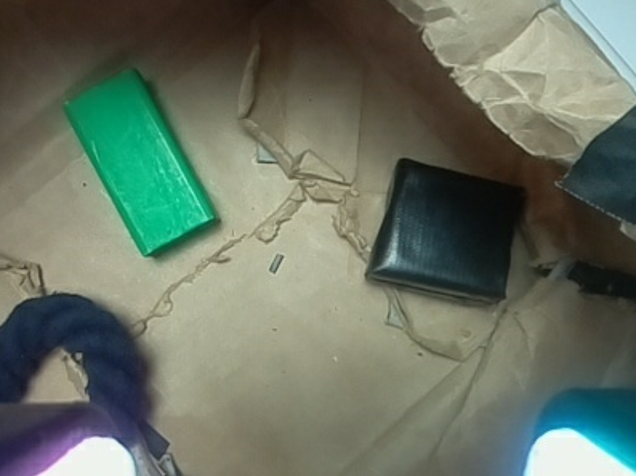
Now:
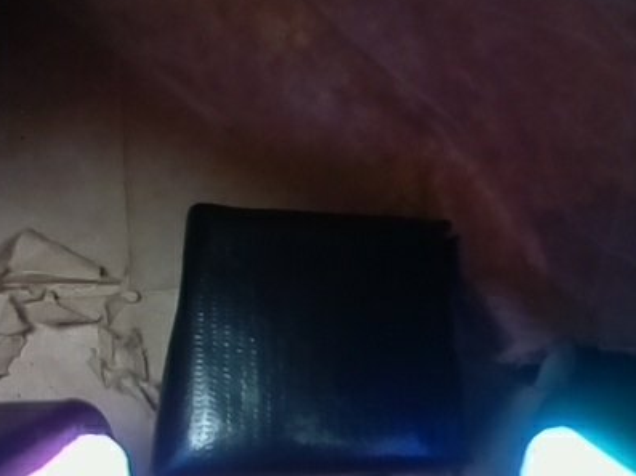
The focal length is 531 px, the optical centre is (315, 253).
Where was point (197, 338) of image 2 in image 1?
[397, 219]
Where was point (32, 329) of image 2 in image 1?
[305, 200]
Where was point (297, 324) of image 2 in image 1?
[442, 222]
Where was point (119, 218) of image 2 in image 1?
[353, 152]
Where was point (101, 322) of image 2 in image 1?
[340, 203]
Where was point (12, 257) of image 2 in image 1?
[301, 163]
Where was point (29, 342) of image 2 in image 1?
[303, 206]
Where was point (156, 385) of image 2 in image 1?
[364, 237]
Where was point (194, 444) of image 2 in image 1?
[388, 263]
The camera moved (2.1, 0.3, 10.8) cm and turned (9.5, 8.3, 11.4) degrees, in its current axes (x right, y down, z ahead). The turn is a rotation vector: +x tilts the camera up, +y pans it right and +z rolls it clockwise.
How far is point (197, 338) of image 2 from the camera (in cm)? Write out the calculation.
Match in image 1: (397, 219)
Lens distortion: small
Without the rotation = (397, 219) rotated by (-9.5, -8.3, -11.4) degrees = (320, 299)
Disparity in x = 320 - 197 = 123 px
Pixels from centre = 320 - 315 = 5 px
Depth = (focal length * move right - pixels from centre * move ahead) / disparity = (531 * 2.1 - 5 * 10.8) / 123 = (1115.1 - 54) / 123 = 1061.1 / 123 = 8.6 cm
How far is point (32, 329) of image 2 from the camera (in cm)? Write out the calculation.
Match in image 1: (305, 200)
Lens distortion: small
Without the rotation = (305, 200) rotated by (-9.5, -8.3, -11.4) degrees = (226, 299)
Disparity in x = 226 - 32 = 194 px
Pixels from centre = 226 - 315 = -89 px
Depth = (focal length * move right - pixels from centre * move ahead) / disparity = (531 * 2.1 - (-89) * 10.8) / 194 = (1115.1 - (-961.2)) / 194 = 2076.3 / 194 = 10.7 cm
